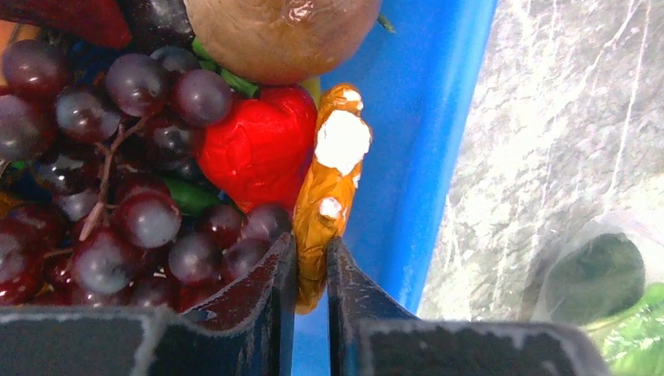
So how far away from us is the red fruit seen at column 260, row 147 in this picture? Measure in m. Just the number. Answer: 0.158
Tell me the distance between the surface at column 410, row 190 and the red fruit seen at column 260, row 147. Measure in m. Just the number. Answer: 0.061
How far from the camera would you say the surface at column 533, row 207 is? Measure in m. Just the number. Answer: 0.322
How much farther from the camera is the surface at column 507, row 78 than the brown round fruit seen at column 282, row 18? Measure in m. Just the number. Answer: 0.165
How far is the surface at column 410, row 190 from me, looking through this camera? Measure in m. Just the number. Answer: 0.146
Give the depth of the surface at column 375, row 161 relative to the camera. Measure in m. Just the number. Answer: 0.166
farther from camera: the surface at column 486, row 72 than the surface at column 52, row 123? True or false? Answer: True.
Compute the depth of the surface at column 365, row 271 in camera coordinates. Measure in m. Just the number. Answer: 0.164
